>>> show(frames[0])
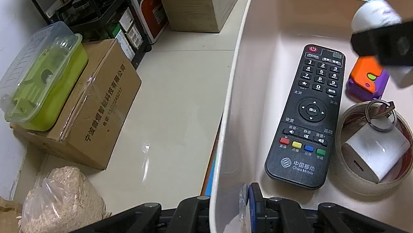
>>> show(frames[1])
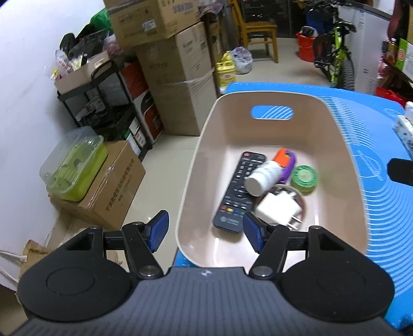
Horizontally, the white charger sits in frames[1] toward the right.
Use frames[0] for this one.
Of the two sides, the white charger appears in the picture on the right.
